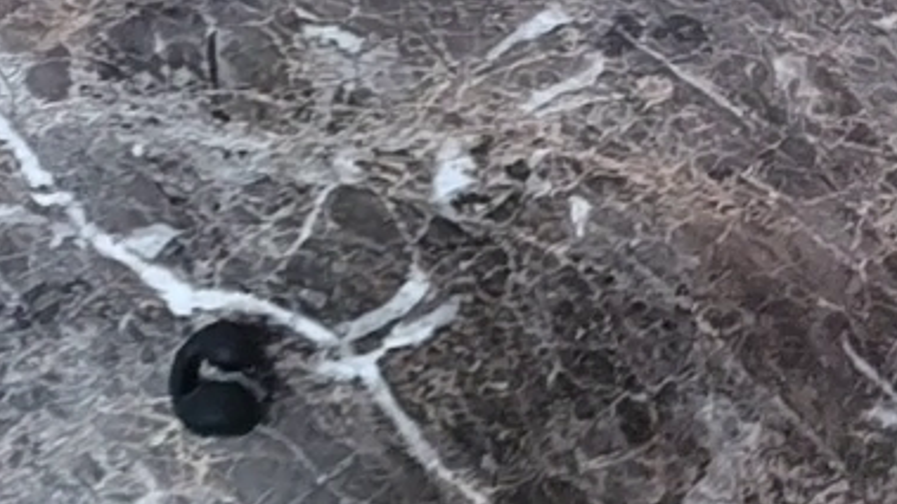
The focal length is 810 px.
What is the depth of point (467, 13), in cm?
19.7
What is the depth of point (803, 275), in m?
0.169
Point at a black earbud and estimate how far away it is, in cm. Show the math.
Position in the image: (218, 377)
Endpoints: (220, 320), (220, 436)
Size in pixels = 436 - 320 = 116 px
Physical size ~ 2.6 cm
Depth = focal length * physical size / size in pixels = 810 * 2.6 / 116 = 18.2 cm
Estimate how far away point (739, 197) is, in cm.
17.6
